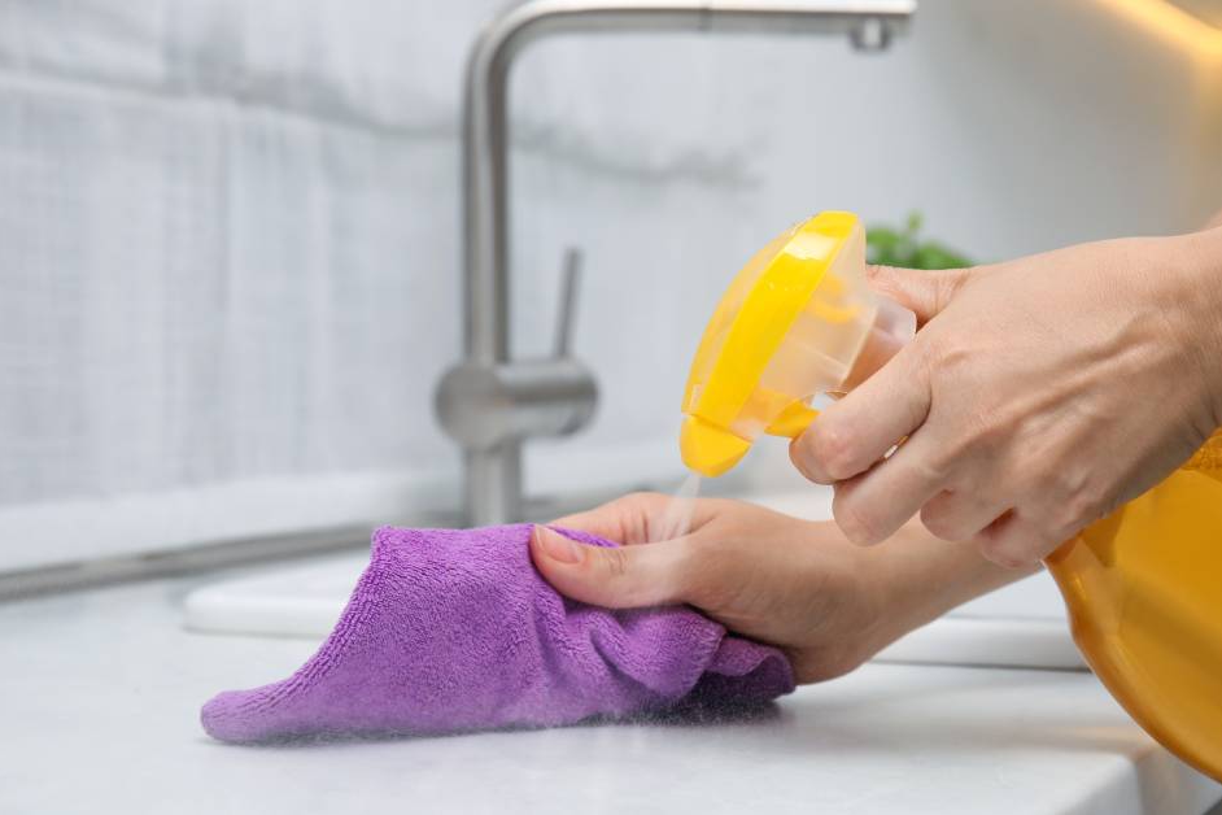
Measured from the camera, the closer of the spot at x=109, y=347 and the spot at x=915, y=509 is the spot at x=915, y=509.
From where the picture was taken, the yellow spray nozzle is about 693 mm away.
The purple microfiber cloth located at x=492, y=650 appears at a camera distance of 750 mm.
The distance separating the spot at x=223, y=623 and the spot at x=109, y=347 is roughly 188 mm.
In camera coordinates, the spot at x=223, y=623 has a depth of 921 mm.
